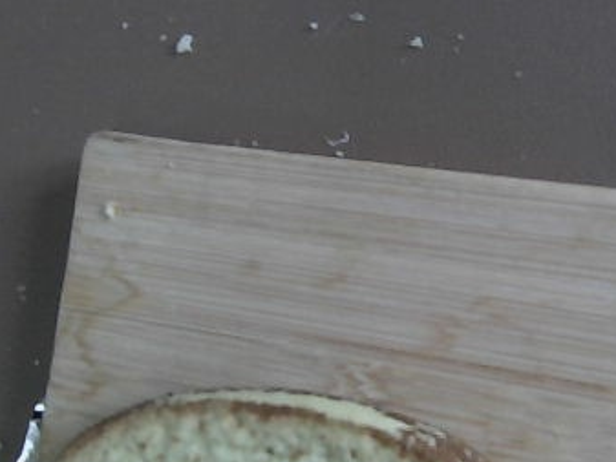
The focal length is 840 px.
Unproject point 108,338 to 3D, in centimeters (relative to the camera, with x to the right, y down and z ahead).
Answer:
(-4.4, 2.4, 19.3)

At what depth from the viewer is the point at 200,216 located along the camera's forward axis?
0.189 m

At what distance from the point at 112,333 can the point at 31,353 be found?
39 millimetres

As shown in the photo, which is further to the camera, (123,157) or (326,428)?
(123,157)

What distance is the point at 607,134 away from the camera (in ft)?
0.585

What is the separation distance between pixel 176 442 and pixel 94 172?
6.9 centimetres

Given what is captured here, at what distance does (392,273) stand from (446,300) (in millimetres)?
13

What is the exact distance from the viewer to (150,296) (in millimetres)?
191

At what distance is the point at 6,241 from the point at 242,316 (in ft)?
0.258

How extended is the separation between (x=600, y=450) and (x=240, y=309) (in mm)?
80

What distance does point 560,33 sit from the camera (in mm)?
185

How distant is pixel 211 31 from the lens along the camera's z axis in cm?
21.5

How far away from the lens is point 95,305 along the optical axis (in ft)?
0.641

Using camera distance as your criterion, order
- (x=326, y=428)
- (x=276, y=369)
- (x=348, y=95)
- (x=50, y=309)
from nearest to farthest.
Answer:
(x=326, y=428) < (x=276, y=369) < (x=348, y=95) < (x=50, y=309)

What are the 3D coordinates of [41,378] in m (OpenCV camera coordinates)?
(-0.067, 0.037, 0.219)

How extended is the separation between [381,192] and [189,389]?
2.35 inches

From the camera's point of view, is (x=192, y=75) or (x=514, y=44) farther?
(x=192, y=75)

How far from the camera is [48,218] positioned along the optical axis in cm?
22.4

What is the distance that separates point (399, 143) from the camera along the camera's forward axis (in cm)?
19.5

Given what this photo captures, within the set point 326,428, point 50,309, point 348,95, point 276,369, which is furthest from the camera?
point 50,309

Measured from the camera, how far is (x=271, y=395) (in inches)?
6.40

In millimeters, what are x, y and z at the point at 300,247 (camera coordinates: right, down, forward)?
(-1, 4, 180)

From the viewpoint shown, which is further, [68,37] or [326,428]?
[68,37]
